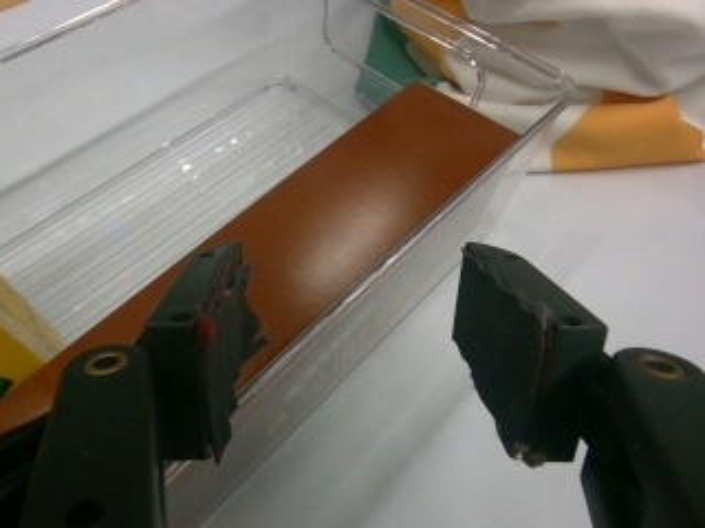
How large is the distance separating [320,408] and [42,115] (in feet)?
0.73

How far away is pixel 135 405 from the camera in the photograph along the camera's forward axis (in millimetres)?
58

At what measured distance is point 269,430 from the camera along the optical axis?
0.481ft

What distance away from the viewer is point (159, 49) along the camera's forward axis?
29.0cm

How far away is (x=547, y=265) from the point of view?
0.23 metres

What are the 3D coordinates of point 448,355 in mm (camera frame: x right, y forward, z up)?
(38, 199, -37)

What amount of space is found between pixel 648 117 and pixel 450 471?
18.8cm

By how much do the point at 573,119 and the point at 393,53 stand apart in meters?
0.11

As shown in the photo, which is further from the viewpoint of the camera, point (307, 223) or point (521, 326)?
point (307, 223)

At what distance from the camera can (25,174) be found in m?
0.23

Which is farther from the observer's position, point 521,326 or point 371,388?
point 371,388

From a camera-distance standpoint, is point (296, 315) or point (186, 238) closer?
point (296, 315)

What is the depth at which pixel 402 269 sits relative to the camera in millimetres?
150

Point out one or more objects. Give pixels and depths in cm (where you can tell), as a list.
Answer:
- clear plastic box [512,155]
- brown slab [360,221]: 15.2 cm

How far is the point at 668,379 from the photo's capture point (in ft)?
0.22

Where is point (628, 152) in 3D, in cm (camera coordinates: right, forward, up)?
(13.6, 24.9, 5.5)

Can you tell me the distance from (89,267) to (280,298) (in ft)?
0.39

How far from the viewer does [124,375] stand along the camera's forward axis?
6.3 centimetres
